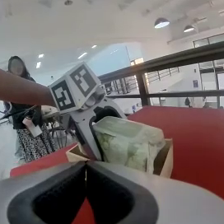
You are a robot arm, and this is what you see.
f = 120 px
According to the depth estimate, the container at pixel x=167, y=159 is 23 cm from the camera.
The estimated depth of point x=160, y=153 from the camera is 28 cm.
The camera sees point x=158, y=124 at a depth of 55 cm.
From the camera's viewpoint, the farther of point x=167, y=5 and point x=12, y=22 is point x=167, y=5.
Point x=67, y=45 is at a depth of 336 cm.
